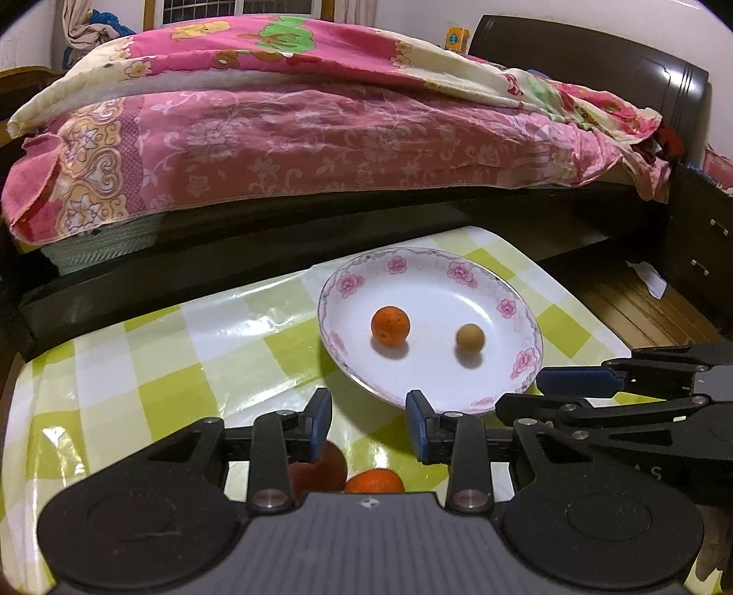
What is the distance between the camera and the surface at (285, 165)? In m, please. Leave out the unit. 0.269
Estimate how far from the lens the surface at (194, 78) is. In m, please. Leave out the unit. 0.221
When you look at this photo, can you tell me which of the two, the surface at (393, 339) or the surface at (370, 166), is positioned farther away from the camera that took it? surface at (370, 166)
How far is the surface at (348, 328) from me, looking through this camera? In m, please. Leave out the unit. 0.268
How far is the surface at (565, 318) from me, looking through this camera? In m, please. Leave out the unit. 0.319
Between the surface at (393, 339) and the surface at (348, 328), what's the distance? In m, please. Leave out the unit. 0.037
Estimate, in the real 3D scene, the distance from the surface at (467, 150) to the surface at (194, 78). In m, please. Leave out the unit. 0.309
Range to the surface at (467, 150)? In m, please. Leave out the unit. 0.360
